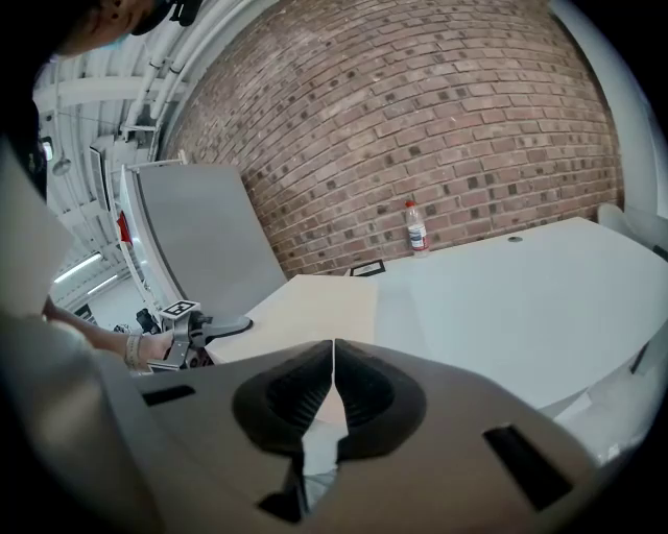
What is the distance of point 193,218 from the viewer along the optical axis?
0.486m

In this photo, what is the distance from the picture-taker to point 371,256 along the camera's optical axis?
28.62 inches

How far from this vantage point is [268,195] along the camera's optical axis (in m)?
0.777

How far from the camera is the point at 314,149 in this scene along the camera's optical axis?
602 millimetres

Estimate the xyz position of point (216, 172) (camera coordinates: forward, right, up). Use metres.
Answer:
(0.587, -0.559, 0.438)

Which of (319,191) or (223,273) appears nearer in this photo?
(223,273)

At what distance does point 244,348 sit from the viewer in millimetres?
197

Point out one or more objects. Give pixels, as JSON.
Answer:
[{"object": "board", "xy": [303, 307]}]

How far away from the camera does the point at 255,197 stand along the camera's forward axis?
2.666 ft

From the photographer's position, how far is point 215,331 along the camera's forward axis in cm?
21.7

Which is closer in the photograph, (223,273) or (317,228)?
(223,273)

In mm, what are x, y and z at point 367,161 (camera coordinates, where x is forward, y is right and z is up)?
(559, 135, 413)

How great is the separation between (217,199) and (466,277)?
0.991 meters

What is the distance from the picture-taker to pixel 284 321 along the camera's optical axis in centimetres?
25.9

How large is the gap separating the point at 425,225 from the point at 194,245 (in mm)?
910

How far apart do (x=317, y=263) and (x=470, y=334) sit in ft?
2.369

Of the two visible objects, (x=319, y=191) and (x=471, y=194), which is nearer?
(x=471, y=194)

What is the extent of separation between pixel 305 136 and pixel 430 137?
51.7cm
